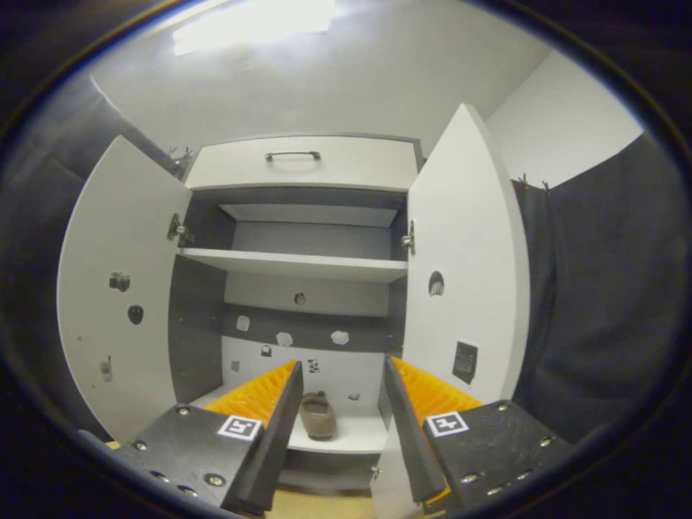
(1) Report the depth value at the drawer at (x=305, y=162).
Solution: About 17.3in
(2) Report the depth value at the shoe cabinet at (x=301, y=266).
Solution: About 17.6in
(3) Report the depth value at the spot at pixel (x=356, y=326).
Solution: About 24.5in
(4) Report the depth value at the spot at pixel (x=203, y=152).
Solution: About 17.8in
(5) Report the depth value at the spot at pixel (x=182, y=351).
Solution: About 15.9in
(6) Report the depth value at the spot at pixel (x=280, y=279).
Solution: About 25.9in
